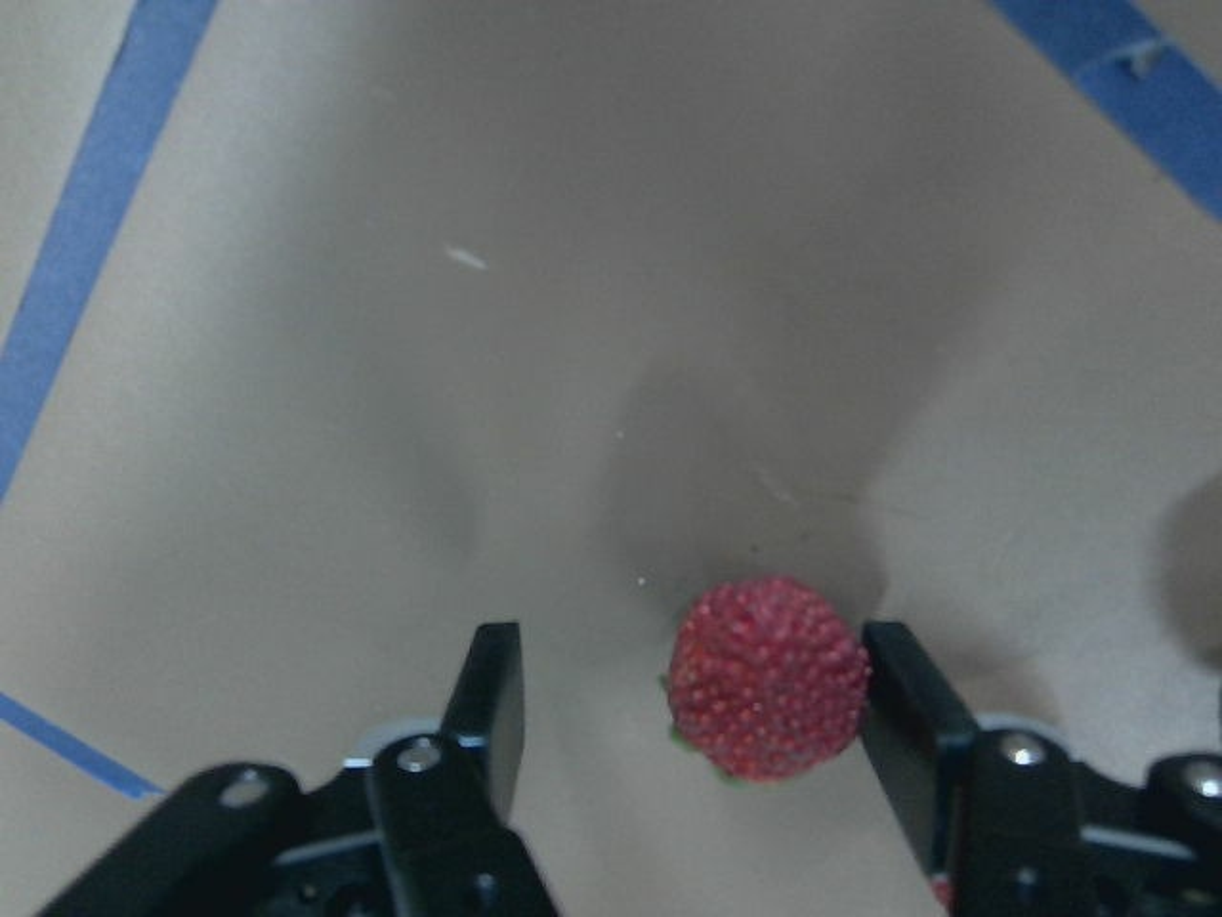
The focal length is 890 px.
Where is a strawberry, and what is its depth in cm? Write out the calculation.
Pixel: (770, 673)
Edge pixels: (746, 777), (790, 580)
Apparent size = √((790 - 746)² + (777 - 580)²) = 202 px
Actual size ≈ 3.1 cm
Depth = focal length · actual size / apparent size = 890 · 3.1 / 202 = 13.7 cm
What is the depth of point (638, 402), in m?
0.14
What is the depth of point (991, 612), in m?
0.15
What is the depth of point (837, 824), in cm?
17.6
